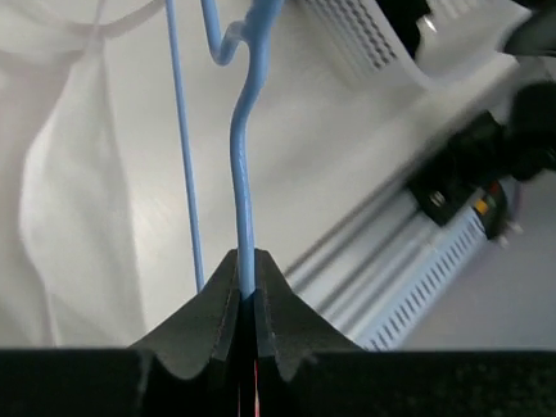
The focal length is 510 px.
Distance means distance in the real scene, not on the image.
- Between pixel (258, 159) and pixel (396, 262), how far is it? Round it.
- approx. 7 inches
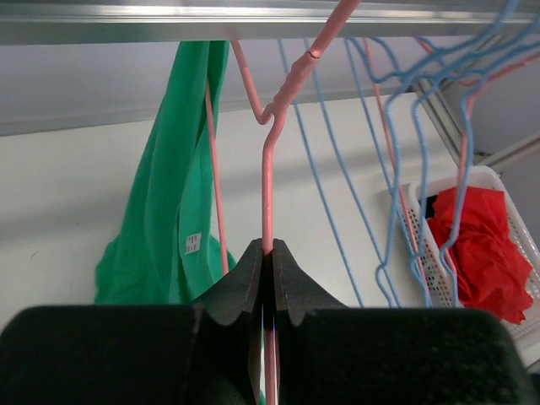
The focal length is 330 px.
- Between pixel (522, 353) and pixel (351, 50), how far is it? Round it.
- approx. 29 inches
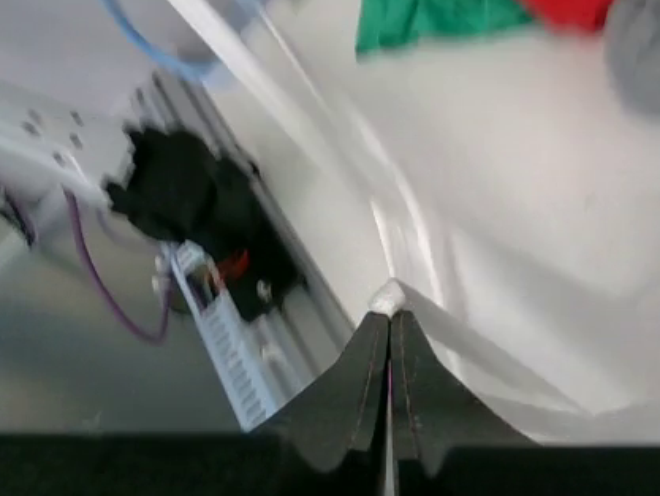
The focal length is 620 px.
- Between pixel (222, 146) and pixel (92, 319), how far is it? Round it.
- approx. 9 inches
